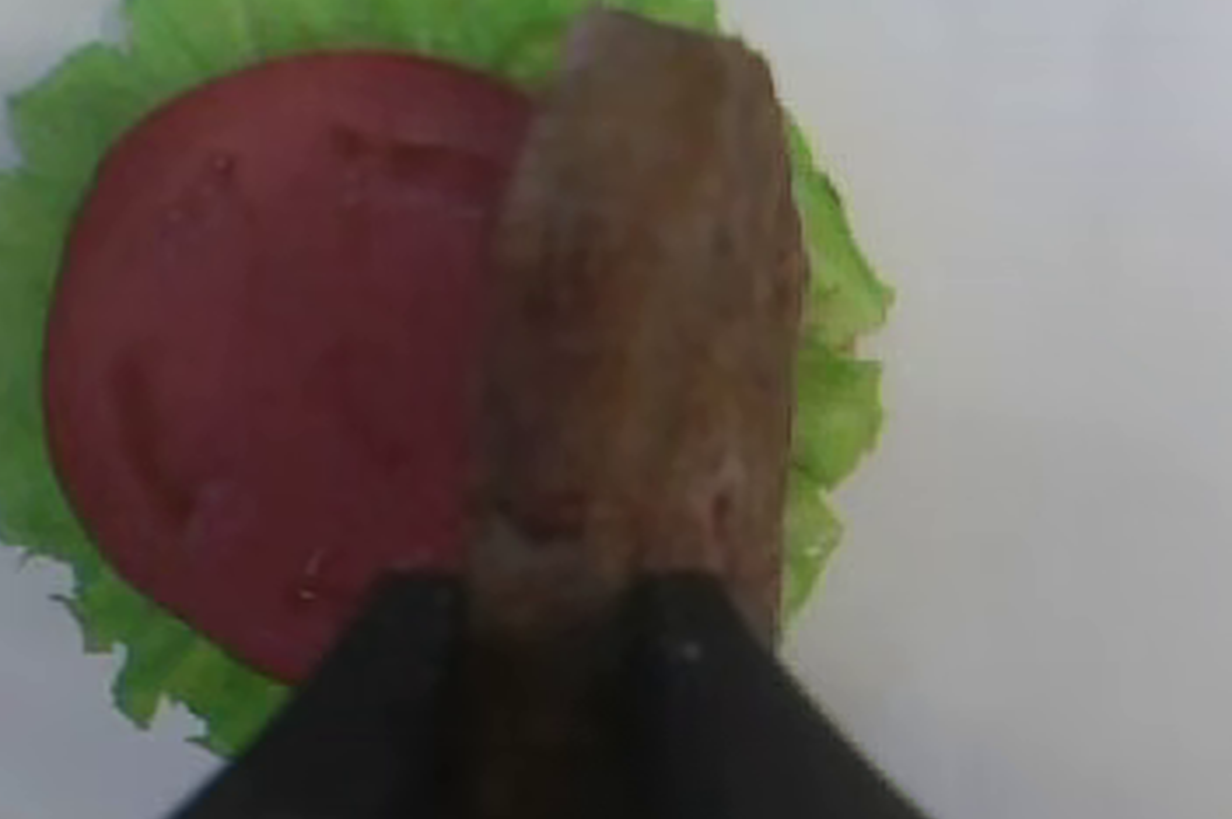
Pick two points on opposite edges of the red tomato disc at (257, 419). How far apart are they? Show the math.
Real size ≈ 7.8 cm
Opposite edges: (223, 645), (312, 57)
Size in the image = sqrt((312 - 223)^2 + (645 - 57)^2) = 595 px
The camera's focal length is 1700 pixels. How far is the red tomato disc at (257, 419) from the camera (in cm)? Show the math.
Distance from the camera = focal length * real size / size in the image = 1700 * 7.8 / 595 = 22.3 cm
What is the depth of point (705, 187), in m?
0.127
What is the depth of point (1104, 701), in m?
0.230
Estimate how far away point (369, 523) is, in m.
0.220
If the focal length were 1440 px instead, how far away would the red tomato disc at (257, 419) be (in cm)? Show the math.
Distance from the camera = focal length * real size / size in the image = 1440 * 7.8 / 595 = 18.9 cm
